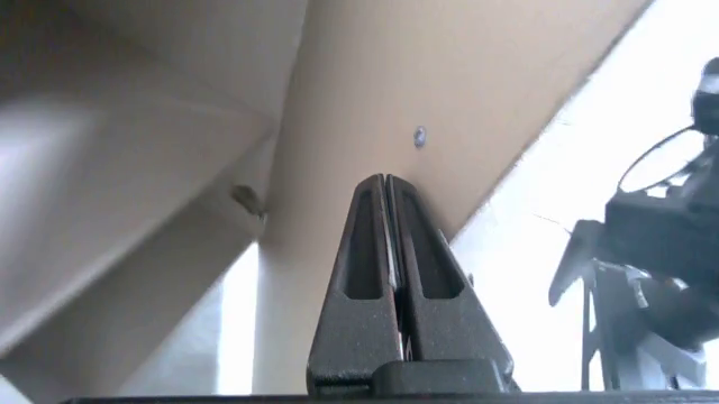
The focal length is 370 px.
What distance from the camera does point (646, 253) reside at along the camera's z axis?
8.22 inches

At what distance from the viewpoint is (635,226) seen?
8.24 inches

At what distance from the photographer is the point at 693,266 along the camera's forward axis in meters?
0.19

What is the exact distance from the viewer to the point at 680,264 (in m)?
0.20

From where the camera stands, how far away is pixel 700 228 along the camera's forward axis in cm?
18.7

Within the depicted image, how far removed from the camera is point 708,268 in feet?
0.62
